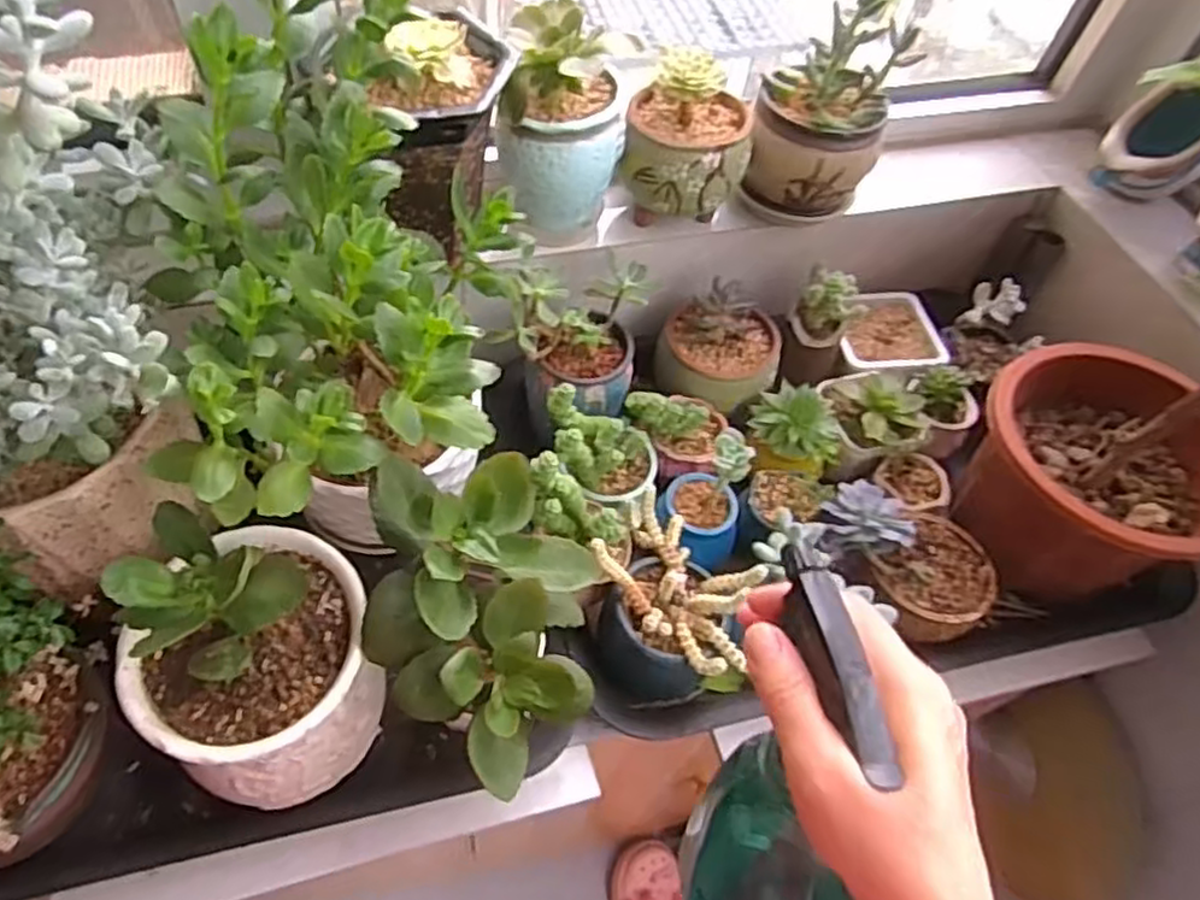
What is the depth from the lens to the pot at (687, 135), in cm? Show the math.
Edge pixels: (687, 47), (687, 220)
Actual size parallel to the image plane ≈ 14.7 cm
Size in the image = 220 - 47 = 173 px
Focal length ≈ 790 px
Depth = focal length × actual size / size in the image = 790 × 14.7 / 173 = 67.1 cm
